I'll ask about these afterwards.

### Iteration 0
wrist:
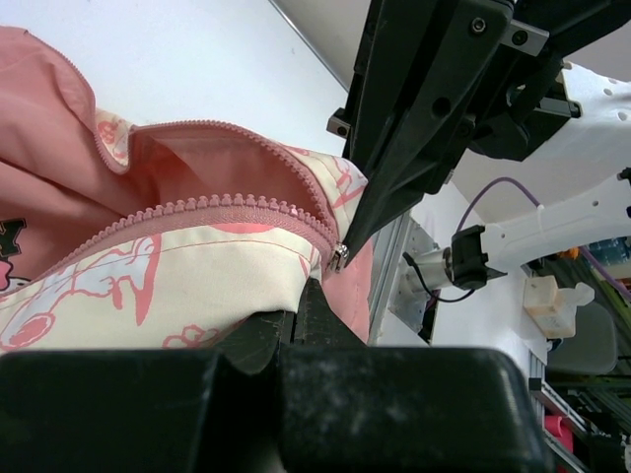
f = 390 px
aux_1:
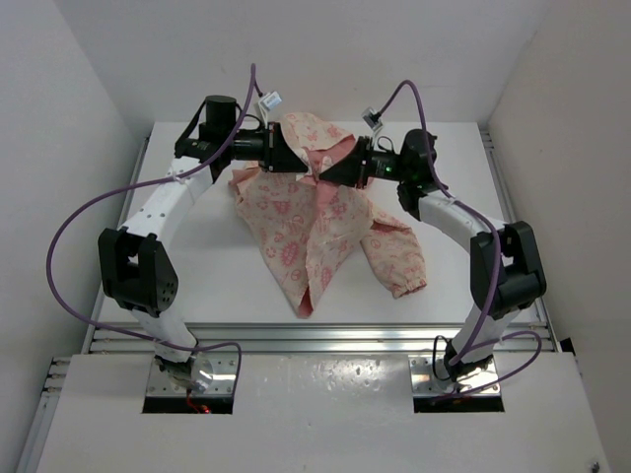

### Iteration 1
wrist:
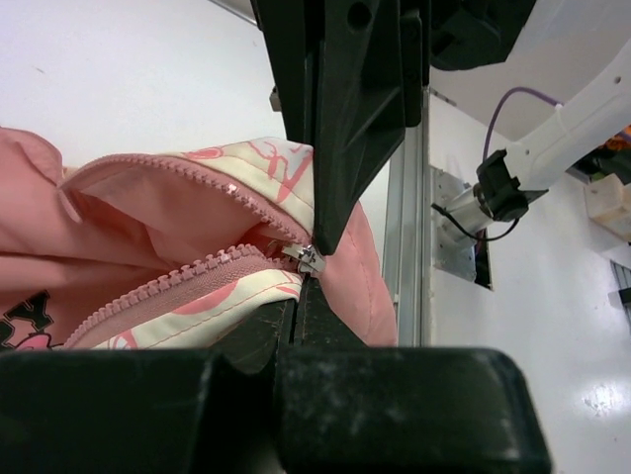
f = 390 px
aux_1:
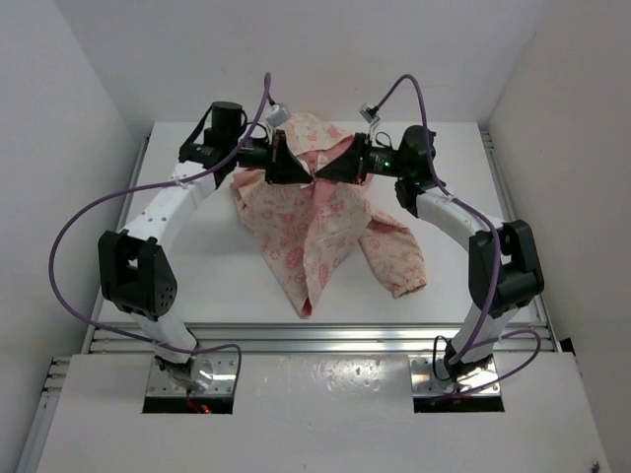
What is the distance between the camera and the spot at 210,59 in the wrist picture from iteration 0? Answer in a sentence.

From where the picture was taken, the spot at 210,59 in the wrist picture from iteration 0 is about 524 mm away.

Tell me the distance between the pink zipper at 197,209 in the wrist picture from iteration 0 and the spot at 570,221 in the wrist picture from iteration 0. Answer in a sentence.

The distance from the pink zipper at 197,209 in the wrist picture from iteration 0 to the spot at 570,221 in the wrist picture from iteration 0 is 497 mm.

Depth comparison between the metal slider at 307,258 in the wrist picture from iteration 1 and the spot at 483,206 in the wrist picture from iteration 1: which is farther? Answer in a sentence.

For the metal slider at 307,258 in the wrist picture from iteration 1 versus the spot at 483,206 in the wrist picture from iteration 1, the deeper object is the spot at 483,206 in the wrist picture from iteration 1.

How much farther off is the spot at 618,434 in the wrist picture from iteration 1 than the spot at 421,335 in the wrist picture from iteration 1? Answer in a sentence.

From the viewpoint, the spot at 618,434 in the wrist picture from iteration 1 is farther than the spot at 421,335 in the wrist picture from iteration 1 by approximately 82 mm.

